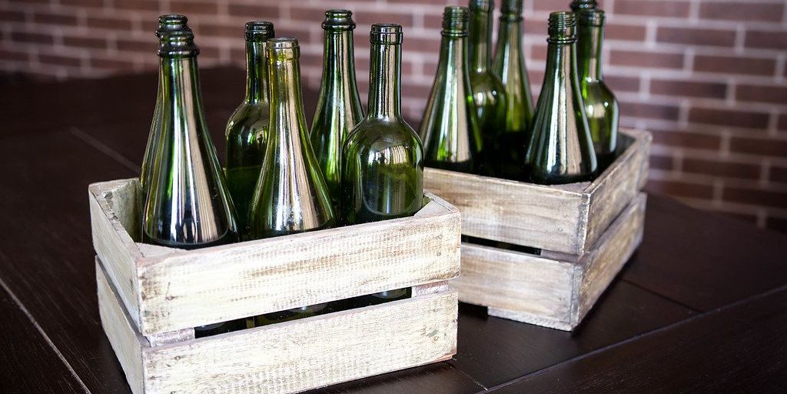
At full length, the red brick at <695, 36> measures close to 0.18 metres.
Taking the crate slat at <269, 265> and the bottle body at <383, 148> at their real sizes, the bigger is the crate slat.
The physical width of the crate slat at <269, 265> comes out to 0.07 metres.
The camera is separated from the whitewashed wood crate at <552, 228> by 1.36 metres.
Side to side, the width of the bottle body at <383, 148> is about 0.08 metres.
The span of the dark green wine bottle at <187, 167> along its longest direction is 0.31 metres.
